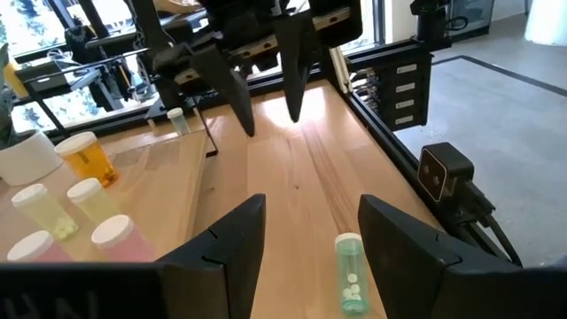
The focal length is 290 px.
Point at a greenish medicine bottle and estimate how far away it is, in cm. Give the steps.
Position in the image: (353, 283)
Edge pixels: (338, 275), (365, 273)
Size in pixels = sqrt((365 - 338)**2 + (275 - 273)**2) = 27 px
Physical size ~ 2.3 cm
Distance = focal length * physical size / size in pixels = 290 * 2.3 / 27 = 24.7 cm
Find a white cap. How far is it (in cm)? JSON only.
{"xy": [80, 141], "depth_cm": 35.6}
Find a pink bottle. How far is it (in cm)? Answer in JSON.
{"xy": [117, 238], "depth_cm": 20.4}
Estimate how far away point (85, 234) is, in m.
0.308
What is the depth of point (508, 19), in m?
3.380
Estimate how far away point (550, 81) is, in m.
2.035
